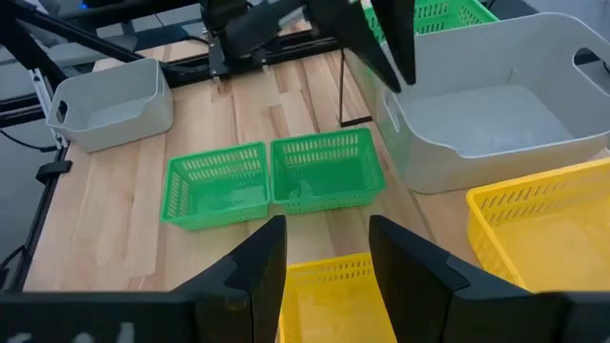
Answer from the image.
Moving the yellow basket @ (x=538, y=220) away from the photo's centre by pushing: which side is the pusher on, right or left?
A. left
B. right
A. left
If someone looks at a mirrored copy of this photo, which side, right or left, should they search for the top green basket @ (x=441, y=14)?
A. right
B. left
B. left
